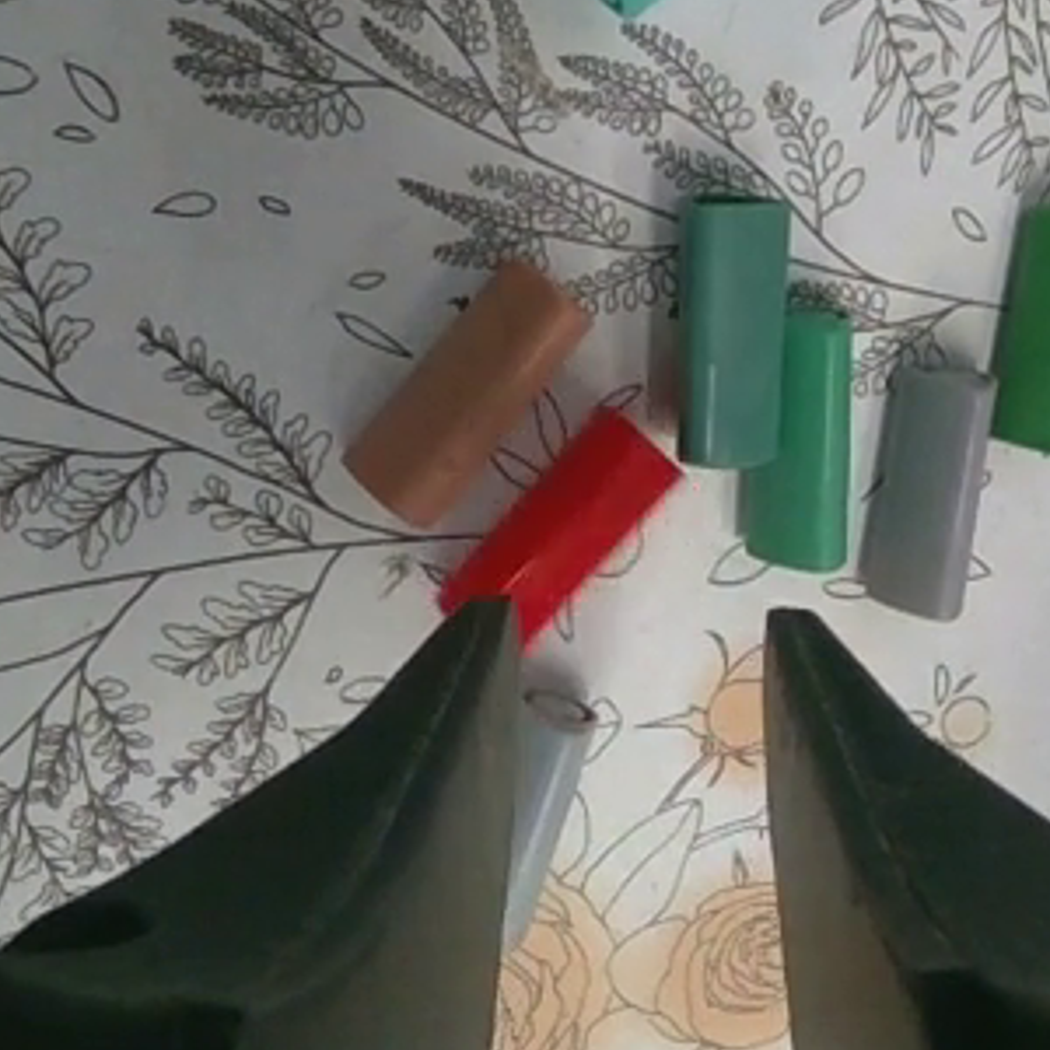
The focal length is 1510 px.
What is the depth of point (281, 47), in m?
0.156
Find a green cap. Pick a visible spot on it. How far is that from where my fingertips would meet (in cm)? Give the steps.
Where the fingertips would meet: pixel (651, 640), depth ~ 14.9 cm
Green cap: pixel (792, 495), depth ~ 17.9 cm
Forward = object depth - fingertip depth = 17.9 - 14.9 = 3.0 cm
Right of the fingertips ~ 1.6 cm
Down from the fingertips ~ -1.3 cm
Straight-line distance = sqrt(forward**2 + right**2 + down**2) = sqrt(3.0**2 + 1.6**2 + (-1.3)**2) = 3.6 cm
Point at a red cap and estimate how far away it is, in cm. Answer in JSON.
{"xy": [607, 477], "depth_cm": 16.9}
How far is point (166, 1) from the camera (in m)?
0.151
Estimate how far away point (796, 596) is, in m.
0.193
